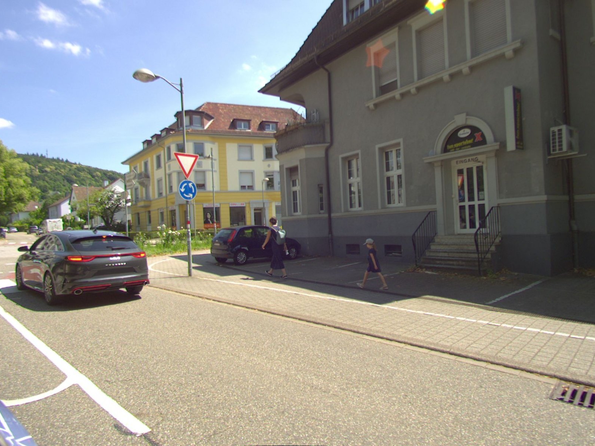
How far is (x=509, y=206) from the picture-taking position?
10.2 m

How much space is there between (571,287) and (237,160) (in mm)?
37212

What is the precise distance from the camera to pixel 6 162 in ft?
161

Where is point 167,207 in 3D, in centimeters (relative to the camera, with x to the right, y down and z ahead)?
(-1511, -171, 4268)

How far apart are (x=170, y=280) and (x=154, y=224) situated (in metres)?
38.9

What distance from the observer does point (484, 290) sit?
26.8ft

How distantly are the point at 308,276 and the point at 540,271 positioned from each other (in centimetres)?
599

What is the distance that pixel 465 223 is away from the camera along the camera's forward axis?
11527 mm

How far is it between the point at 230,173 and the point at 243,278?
107 feet

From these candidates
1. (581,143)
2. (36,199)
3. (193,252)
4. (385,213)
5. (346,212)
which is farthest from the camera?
(36,199)

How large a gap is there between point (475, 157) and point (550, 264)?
3537mm

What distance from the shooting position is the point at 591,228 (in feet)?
32.8

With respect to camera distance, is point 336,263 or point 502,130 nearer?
point 502,130

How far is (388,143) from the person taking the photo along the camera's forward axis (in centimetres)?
1338

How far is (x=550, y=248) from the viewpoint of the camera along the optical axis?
9.41 meters

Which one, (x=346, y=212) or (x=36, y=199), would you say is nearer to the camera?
(x=346, y=212)

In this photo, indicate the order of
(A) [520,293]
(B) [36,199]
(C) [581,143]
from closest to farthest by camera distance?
(A) [520,293], (C) [581,143], (B) [36,199]

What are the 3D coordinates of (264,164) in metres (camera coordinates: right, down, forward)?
(-3.84, -6.63, 43.26)

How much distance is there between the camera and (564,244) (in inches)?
383

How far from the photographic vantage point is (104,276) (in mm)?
6584

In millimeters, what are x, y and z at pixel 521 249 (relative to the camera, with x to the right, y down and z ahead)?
(5871, 690, 9905)

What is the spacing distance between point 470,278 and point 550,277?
185 cm

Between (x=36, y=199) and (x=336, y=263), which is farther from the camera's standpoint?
(x=36, y=199)
